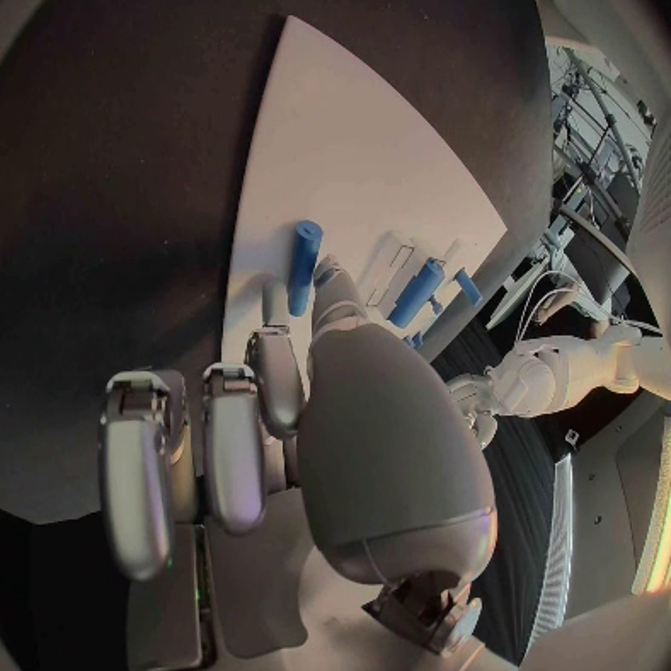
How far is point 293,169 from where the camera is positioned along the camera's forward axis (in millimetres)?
93

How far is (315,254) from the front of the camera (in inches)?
4.42

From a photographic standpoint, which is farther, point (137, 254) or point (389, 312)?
point (389, 312)

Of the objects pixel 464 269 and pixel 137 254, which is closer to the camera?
pixel 137 254

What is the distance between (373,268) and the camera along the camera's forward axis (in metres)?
0.177

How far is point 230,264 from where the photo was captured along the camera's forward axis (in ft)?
0.356

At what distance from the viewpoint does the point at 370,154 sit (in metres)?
0.107

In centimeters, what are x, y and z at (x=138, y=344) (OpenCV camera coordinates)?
(-11.4, 0.3, 10.3)

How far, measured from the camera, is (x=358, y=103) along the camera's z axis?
8.5 cm

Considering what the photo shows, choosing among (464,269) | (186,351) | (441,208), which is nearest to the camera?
(186,351)

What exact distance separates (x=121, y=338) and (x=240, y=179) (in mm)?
95

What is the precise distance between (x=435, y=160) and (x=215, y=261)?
0.147 m

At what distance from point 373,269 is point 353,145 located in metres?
0.088

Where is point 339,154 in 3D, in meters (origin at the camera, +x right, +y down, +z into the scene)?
(0.003, -0.071, 0.099)

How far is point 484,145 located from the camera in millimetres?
145

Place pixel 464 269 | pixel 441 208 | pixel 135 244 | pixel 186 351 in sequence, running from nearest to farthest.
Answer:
pixel 135 244, pixel 186 351, pixel 441 208, pixel 464 269

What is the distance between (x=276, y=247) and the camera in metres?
0.118

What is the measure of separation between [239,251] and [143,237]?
1.81 inches

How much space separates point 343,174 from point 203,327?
0.355 ft

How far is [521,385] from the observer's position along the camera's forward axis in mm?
294

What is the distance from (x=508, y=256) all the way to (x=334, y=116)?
526mm

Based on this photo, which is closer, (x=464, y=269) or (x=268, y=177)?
(x=268, y=177)

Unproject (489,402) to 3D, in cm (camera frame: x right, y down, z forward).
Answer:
(26.9, 8.9, 34.2)
